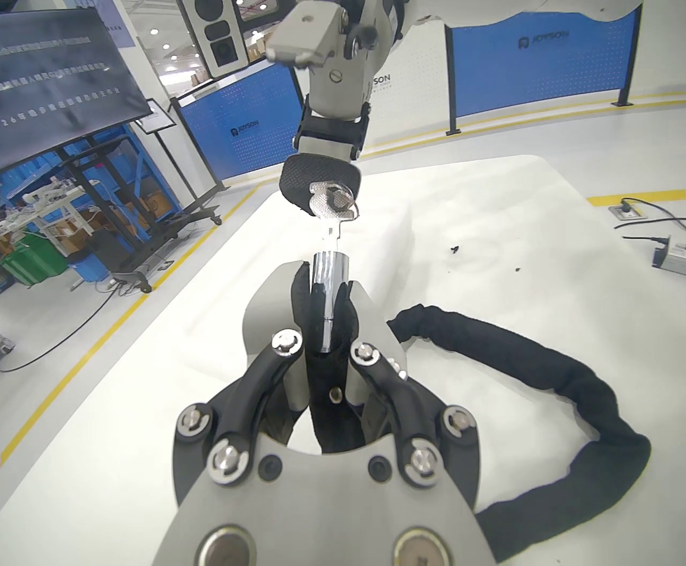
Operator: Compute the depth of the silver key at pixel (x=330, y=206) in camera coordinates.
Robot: roughly 13.2 centimeters
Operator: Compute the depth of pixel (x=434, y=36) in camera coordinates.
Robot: roughly 208.8 centimeters
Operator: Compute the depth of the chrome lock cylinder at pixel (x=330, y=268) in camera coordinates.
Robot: roughly 12.2 centimeters
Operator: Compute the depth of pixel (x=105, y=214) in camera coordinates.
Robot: roughly 191.3 centimeters
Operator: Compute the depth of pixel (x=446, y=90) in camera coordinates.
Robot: roughly 233.2 centimeters
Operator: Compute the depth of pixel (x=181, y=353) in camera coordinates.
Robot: roughly 27.2 centimeters
